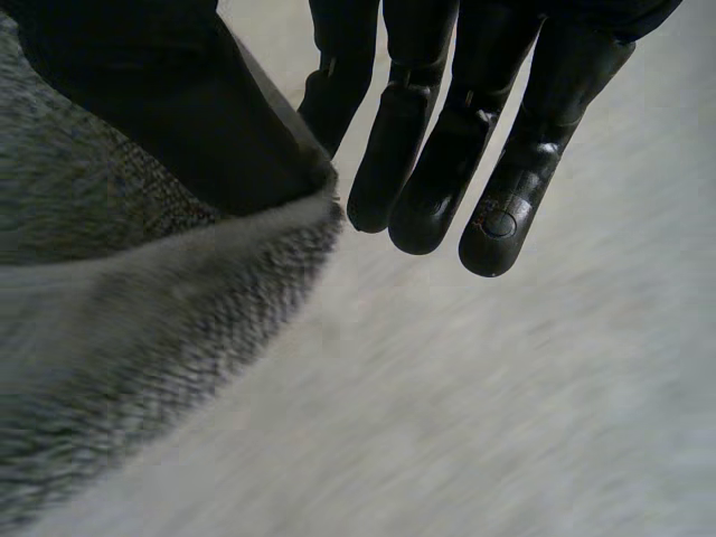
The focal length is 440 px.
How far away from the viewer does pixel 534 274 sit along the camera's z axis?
652 millimetres

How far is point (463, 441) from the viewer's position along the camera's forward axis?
0.59 meters

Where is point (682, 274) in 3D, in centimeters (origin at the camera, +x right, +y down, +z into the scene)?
(52.4, 1.6, 69.5)

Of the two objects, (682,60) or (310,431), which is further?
(682,60)

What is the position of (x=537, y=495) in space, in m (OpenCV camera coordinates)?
(0.250, 0.313, 0.595)

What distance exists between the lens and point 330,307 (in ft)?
1.90

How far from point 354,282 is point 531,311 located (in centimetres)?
26.8

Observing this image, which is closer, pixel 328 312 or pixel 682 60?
pixel 328 312

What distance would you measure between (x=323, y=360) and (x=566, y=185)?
1.509 feet

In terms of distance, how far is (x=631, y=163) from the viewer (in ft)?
2.33

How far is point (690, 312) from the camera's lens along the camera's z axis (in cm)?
68.6

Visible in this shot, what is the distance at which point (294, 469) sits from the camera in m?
0.53

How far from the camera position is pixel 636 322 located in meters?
0.67

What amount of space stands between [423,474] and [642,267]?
0.47 metres

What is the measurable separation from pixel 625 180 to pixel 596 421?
379mm

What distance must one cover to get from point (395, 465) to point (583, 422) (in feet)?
0.94

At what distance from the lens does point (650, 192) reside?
2.325 ft

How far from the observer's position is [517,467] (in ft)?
1.96

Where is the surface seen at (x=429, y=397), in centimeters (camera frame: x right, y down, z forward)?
(10.0, 17.7, 58.7)

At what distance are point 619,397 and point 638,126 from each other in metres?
0.44
